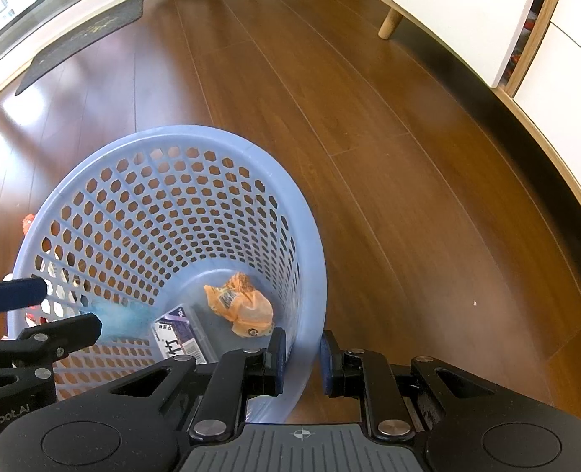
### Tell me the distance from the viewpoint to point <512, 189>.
14.7 in

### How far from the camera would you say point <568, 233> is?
13.1 in

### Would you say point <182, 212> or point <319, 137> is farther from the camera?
point <319, 137>

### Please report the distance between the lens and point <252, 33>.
24.2 in

